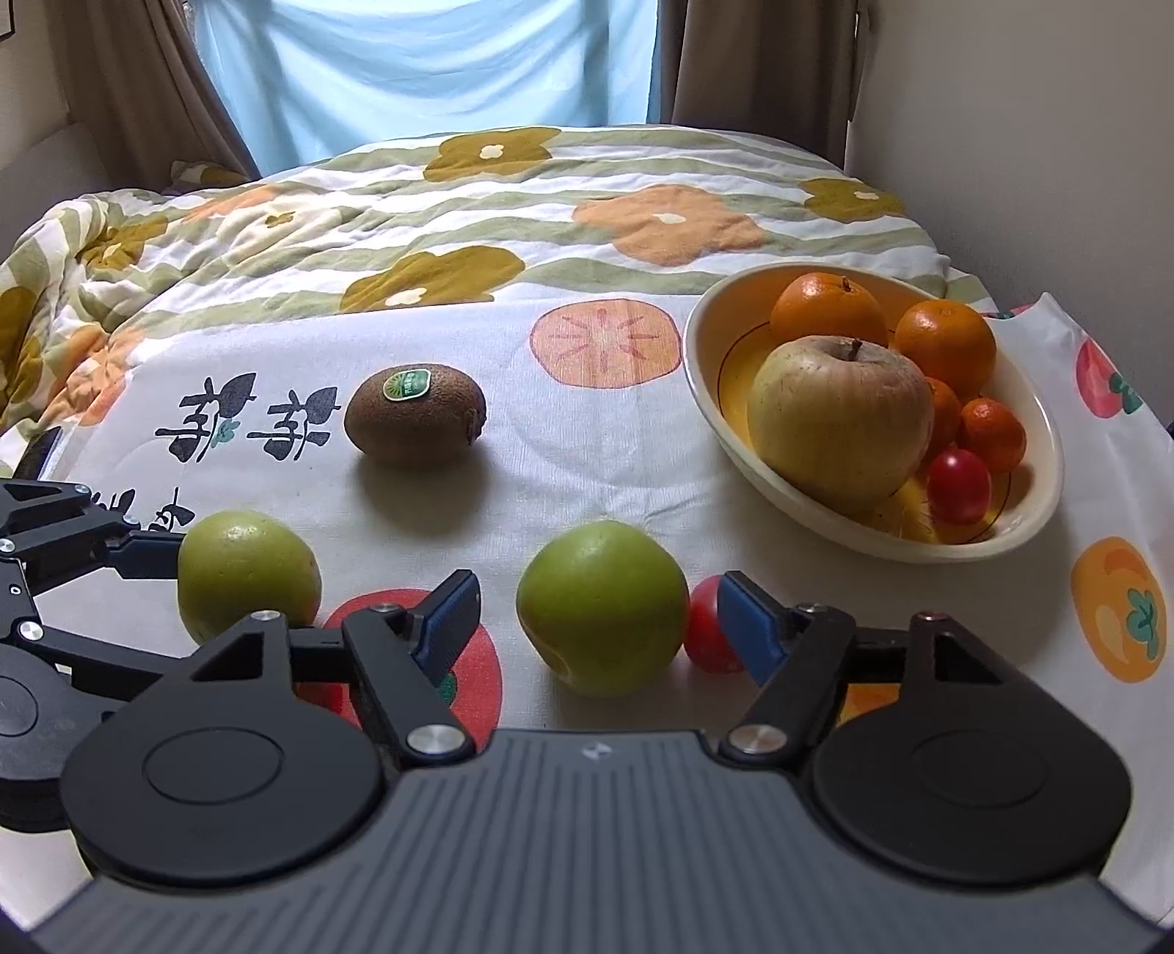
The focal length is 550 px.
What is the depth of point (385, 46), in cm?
109.1
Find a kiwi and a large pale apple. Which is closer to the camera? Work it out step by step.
Kiwi: at (413, 415), depth ≈ 21.0 cm
Large pale apple: at (837, 412), depth ≈ 16.8 cm
Compare the depths: 16.8 < 21.0
Closer to the camera: large pale apple
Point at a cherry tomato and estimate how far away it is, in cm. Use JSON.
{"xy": [960, 478], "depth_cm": 18.9}
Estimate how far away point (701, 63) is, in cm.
109.4
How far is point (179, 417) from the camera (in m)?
0.258
